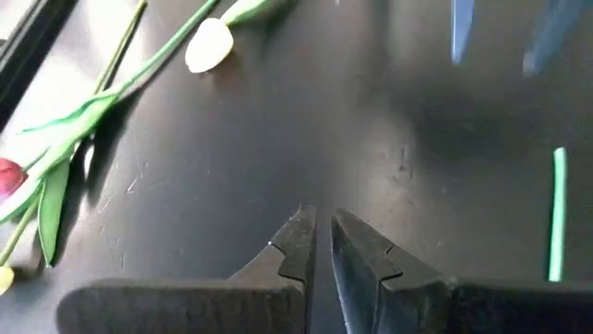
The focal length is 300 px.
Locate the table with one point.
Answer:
[320, 243]

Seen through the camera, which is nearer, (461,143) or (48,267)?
(461,143)

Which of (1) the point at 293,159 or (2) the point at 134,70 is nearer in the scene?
(1) the point at 293,159

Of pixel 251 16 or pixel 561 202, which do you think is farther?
pixel 251 16

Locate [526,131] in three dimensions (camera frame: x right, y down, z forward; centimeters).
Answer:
(15.2, -2.5, 19.8)

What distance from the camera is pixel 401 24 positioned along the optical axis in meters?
0.252

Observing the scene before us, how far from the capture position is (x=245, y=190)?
8.60 inches

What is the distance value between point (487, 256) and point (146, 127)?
0.888 feet

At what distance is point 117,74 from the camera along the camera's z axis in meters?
0.293

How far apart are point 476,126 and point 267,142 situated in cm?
14.9

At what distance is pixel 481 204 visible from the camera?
0.185m

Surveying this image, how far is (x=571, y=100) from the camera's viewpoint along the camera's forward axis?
20.0 centimetres

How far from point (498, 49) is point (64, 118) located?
14.25 inches

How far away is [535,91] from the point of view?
20.8 centimetres

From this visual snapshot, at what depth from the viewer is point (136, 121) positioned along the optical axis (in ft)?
0.866

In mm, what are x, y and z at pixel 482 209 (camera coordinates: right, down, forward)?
(114, 25, 184)

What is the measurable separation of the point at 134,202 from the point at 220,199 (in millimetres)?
71

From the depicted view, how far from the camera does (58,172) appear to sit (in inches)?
9.50
